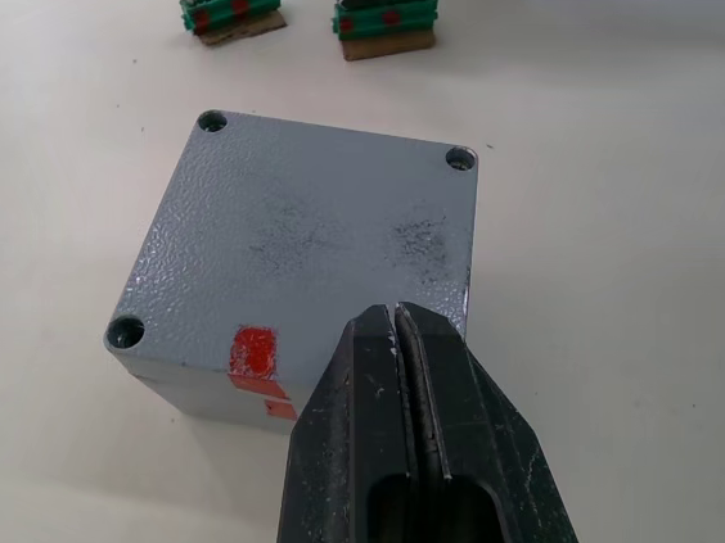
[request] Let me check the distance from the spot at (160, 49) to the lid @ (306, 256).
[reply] 0.18 meters
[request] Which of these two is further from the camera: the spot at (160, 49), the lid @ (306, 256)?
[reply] the spot at (160, 49)
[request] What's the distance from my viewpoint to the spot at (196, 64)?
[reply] 0.23 meters
